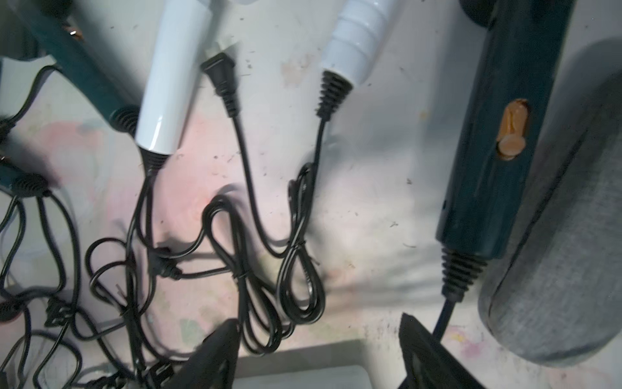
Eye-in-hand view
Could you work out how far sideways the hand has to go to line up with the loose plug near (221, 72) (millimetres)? Estimate: 80 millimetres left.
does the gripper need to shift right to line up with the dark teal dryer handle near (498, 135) Yes.
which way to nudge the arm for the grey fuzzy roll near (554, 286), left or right Right, as far as I can tell.
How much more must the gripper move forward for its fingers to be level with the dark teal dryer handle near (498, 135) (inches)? Around 2 inches to go.
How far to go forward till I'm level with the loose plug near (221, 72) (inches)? Estimated 6 inches.
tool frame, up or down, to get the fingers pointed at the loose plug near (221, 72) You'd move up.
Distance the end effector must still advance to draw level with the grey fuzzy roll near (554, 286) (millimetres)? Something like 20 millimetres.
